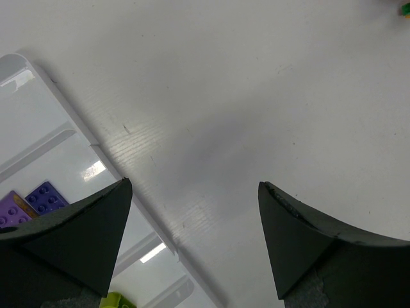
[INFO] the purple brick at (38, 198) lateral side vs the fingertips: left
[INFO] the white tray at (69, 110) lateral side vs the fingertips: left
[INFO] the purple brick at (38, 198) along-axis offset from fingertips: 0.075 m
[INFO] the white tray at (69, 110) forward distance from tips along the gripper's axis: 0.159 m
